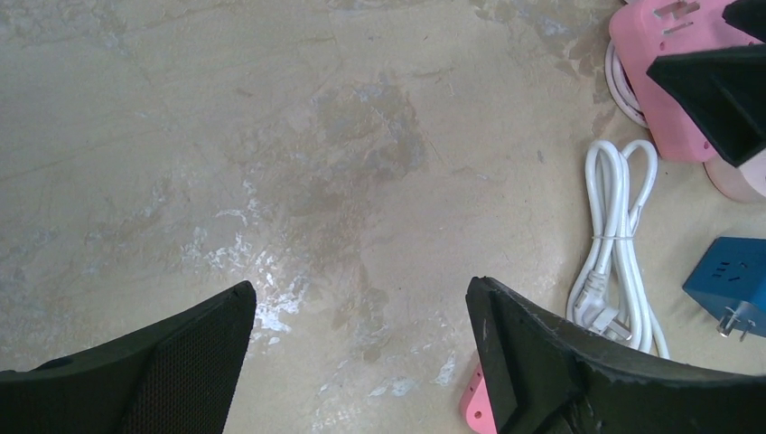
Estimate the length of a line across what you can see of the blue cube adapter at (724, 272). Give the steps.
Physical span ≈ 8.5 cm
Opposite edges: (724, 237), (724, 335)
Span in pixels = 335 − 237 = 98 px
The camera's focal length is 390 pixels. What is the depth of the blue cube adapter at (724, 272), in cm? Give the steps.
Depth = focal length × physical span / span in pixels = 390 × 8.5 / 98 = 33.8 cm
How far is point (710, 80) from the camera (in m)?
0.219
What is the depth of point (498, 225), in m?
0.316
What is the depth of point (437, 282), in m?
0.309
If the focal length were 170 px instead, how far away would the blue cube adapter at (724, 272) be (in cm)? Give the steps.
Depth = focal length × physical span / span in pixels = 170 × 8.5 / 98 = 14.7 cm
